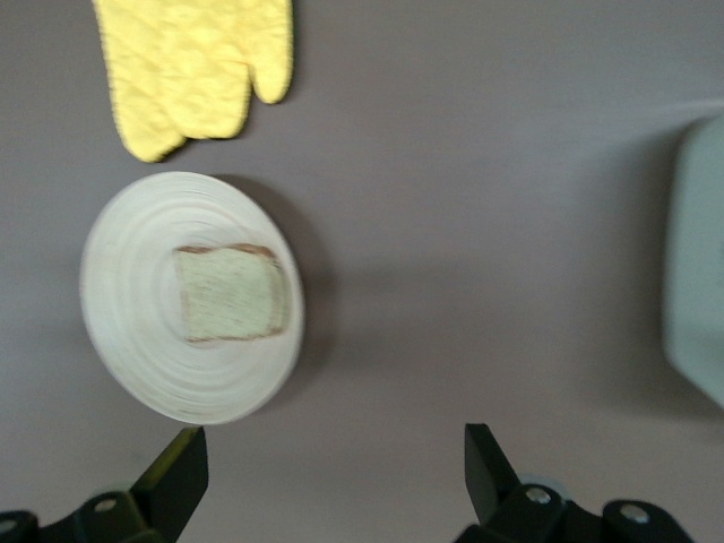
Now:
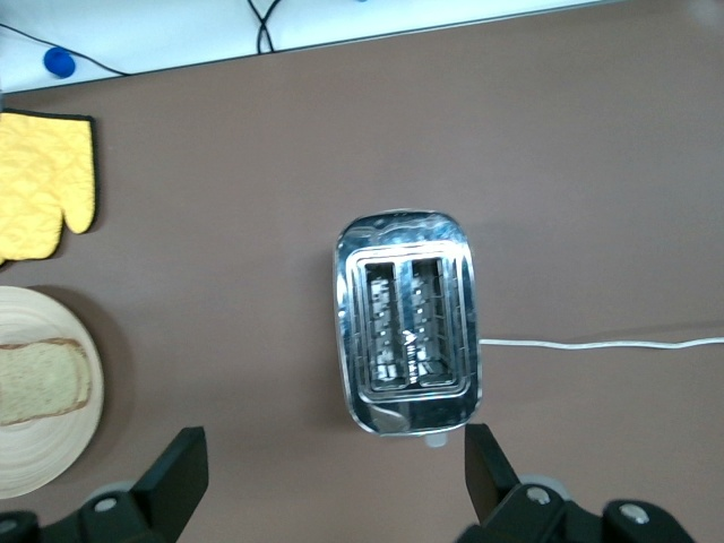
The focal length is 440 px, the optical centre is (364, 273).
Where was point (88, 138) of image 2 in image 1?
out of view
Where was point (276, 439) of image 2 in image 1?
[527, 411]
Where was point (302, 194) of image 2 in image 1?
[619, 36]
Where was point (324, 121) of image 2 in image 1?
out of view
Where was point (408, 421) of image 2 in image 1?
out of view
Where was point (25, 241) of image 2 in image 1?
[207, 113]
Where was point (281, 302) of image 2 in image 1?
[559, 217]
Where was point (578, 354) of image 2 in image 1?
out of view
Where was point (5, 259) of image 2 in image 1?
[185, 137]
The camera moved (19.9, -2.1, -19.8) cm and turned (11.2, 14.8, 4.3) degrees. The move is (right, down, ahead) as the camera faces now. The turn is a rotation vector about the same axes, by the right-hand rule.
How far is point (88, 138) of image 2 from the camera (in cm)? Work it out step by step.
Same point in image 1: out of view, so can't triangulate
Depth by eye ≈ 67.1 cm
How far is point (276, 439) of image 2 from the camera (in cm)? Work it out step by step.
Same point in image 1: (527, 411)
Lens distortion: small
With the camera's turn undone = (527, 411) rotated by (-11.2, -14.8, -4.3) degrees = (427, 491)
Shift in x = 427 - 276 = 151 px
Pixels from centre = 427 - 364 = 63 px
Depth = (focal length · move right - pixels from centre · move ahead) / shift = (440 · 19.9 - 63 · (-19.8)) / 151 = (8756 - (-1247.4)) / 151 = 10003.4 / 151 = 66.2 cm
